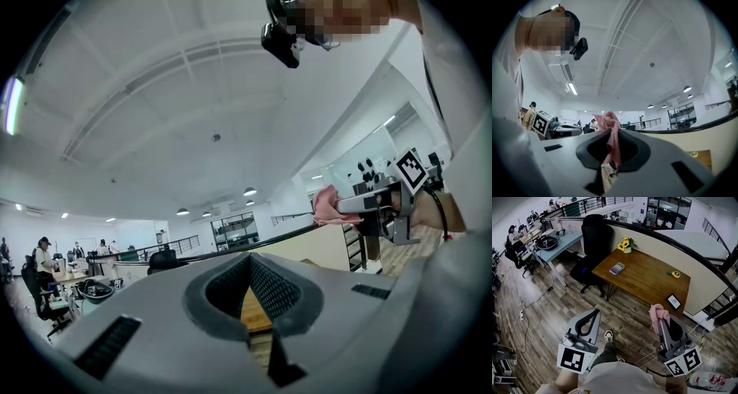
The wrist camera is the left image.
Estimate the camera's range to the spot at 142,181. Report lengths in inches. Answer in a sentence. The spot at 142,181 sits 133.7 inches from the camera.
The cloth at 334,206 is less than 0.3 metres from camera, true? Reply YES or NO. YES
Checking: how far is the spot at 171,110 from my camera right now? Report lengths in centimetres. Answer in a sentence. From where the picture was taken, the spot at 171,110 is about 185.4 centimetres away.
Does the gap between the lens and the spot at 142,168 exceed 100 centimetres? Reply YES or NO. YES
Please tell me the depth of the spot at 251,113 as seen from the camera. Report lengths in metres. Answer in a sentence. The spot at 251,113 is at a depth of 2.477 metres.
